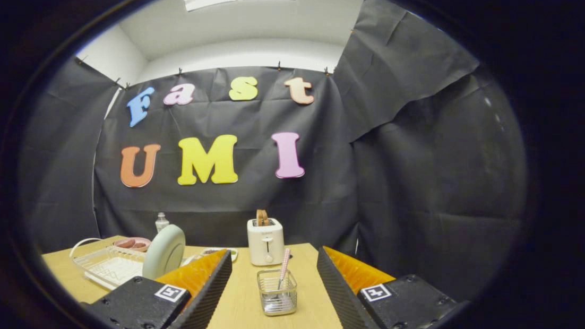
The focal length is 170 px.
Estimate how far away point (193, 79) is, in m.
0.933
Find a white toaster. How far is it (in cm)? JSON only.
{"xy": [265, 236], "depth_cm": 53.7}
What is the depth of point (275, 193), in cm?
92.8
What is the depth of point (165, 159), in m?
0.861
